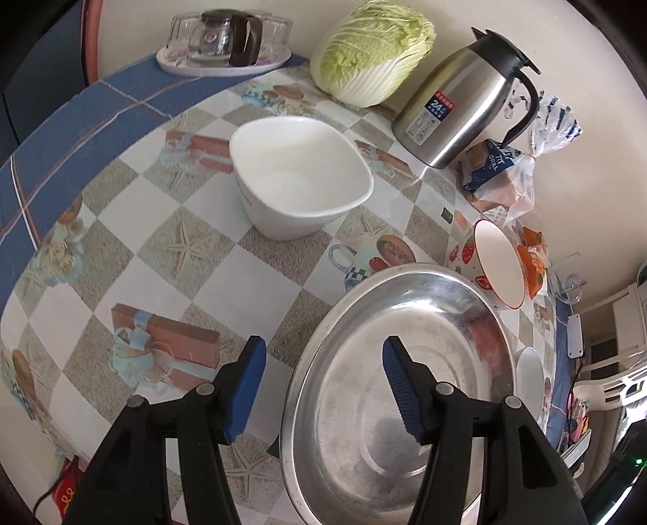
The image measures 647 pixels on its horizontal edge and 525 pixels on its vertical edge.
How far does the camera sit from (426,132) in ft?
1.038

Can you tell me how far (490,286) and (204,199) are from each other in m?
0.289

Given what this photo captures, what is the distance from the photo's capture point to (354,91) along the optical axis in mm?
296

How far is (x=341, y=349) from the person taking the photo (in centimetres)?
16.1

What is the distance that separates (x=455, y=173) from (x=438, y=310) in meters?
0.339

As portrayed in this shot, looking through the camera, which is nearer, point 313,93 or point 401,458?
point 401,458

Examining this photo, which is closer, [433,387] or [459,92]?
[433,387]

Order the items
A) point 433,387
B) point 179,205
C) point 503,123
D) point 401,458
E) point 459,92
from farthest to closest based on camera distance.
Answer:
point 503,123
point 459,92
point 179,205
point 401,458
point 433,387

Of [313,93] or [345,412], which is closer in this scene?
[345,412]

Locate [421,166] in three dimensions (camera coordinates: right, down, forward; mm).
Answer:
(159, -179, 350)

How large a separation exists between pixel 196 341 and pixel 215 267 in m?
0.061

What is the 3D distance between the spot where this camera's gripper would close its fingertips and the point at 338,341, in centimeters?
2.8

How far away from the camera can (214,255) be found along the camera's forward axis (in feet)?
0.617

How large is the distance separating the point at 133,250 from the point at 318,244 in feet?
0.547

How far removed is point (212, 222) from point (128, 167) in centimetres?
12.6

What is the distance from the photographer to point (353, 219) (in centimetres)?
25.3

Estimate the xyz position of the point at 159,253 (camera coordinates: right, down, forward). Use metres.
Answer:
(-0.133, -0.020, 0.170)

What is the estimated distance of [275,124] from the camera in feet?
0.607

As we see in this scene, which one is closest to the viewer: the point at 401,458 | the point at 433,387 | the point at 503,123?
the point at 433,387

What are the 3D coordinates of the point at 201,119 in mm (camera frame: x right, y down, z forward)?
(-148, -194, 231)

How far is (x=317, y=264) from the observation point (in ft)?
0.719

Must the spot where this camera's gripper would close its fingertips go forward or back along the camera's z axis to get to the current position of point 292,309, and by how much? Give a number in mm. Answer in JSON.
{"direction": "forward", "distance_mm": 66}

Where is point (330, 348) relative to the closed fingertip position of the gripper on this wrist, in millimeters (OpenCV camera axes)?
(5, 9, 18)

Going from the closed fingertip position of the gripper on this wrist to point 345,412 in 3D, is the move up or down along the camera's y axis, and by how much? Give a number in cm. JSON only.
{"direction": "down", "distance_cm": 5.7}

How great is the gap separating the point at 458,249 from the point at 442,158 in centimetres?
19.9

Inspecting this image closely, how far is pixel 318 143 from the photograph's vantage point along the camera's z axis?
21.0 cm

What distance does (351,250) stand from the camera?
0.781ft
